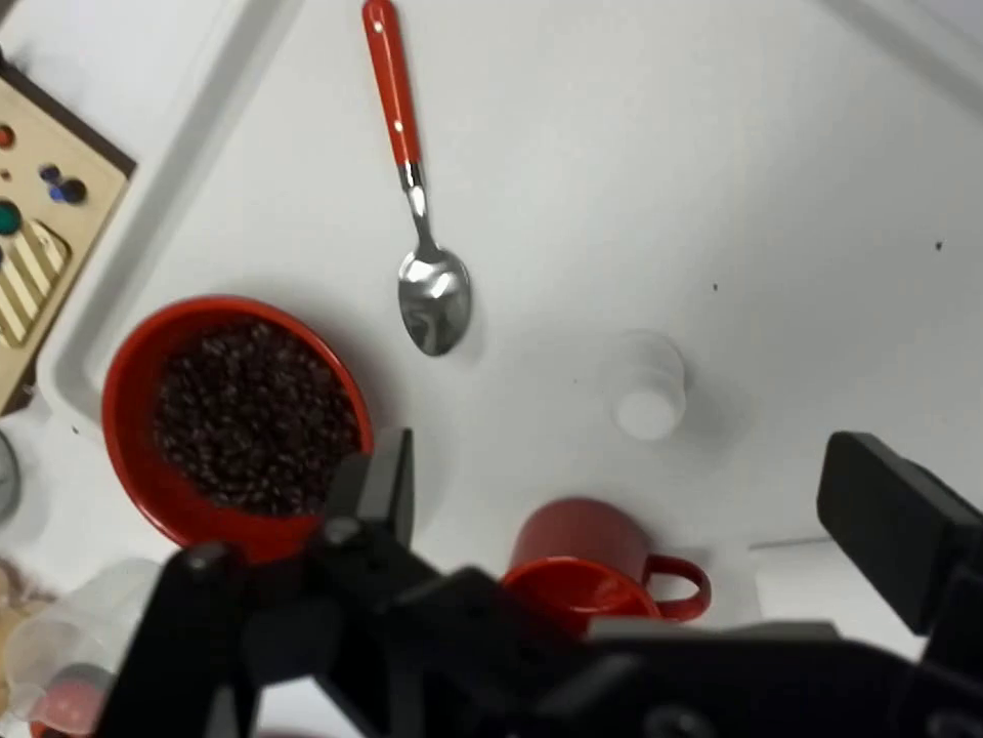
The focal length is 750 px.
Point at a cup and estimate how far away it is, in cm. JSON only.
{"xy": [597, 541], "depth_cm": 40.2}
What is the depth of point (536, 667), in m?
0.08
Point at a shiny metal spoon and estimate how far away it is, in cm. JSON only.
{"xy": [433, 273], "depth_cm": 41.5}
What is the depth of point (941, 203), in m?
0.37
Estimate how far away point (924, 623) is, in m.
0.13
